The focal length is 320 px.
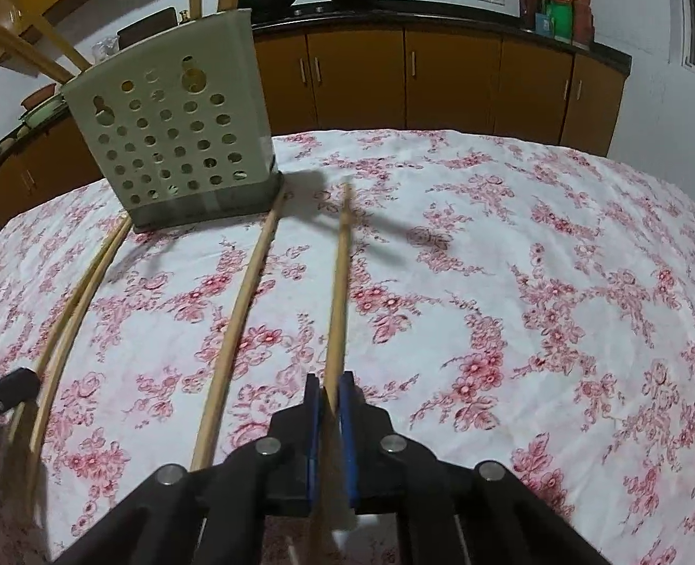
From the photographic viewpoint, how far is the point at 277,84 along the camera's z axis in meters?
1.12

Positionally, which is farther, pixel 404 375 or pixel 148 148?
pixel 148 148

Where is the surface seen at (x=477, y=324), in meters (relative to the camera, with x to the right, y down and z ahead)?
(0.065, 0.020, 0.148)

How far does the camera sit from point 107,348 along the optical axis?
0.484 feet

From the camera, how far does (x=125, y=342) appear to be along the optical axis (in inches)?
5.90

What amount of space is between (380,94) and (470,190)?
118.0 centimetres

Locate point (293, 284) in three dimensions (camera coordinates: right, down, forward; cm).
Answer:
(-3.0, 0.1, 17.3)

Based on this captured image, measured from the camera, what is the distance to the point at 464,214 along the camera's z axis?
0.21m

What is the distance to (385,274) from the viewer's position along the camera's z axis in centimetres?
17.5

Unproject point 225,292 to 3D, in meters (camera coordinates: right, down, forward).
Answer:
(-0.069, 0.005, 0.171)

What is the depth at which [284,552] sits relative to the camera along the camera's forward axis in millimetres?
84

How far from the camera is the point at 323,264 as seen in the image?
0.18m

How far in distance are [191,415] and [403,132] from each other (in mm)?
314

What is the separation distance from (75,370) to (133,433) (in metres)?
0.07

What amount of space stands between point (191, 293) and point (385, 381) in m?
0.12

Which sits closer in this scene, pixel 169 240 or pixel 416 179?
pixel 169 240

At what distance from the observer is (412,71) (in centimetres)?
108.7

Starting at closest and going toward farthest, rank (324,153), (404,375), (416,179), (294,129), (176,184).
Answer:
(404,375), (176,184), (416,179), (324,153), (294,129)

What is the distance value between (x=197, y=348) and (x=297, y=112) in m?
1.33

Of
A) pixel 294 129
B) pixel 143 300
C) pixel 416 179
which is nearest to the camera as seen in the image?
pixel 143 300

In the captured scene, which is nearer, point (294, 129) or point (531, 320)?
point (531, 320)

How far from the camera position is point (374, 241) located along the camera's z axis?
19.4 centimetres

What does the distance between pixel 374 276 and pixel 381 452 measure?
113mm
